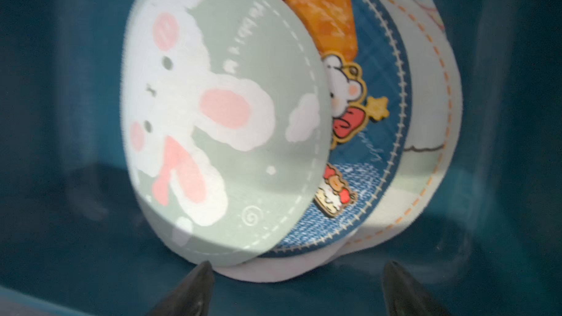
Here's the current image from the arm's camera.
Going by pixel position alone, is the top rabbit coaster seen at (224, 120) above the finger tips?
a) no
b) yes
b
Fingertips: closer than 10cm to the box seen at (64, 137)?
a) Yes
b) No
b
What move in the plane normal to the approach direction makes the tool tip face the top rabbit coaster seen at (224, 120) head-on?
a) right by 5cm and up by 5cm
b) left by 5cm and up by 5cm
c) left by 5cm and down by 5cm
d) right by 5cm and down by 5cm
b
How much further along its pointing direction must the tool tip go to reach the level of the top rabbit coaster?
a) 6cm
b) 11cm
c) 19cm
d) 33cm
a
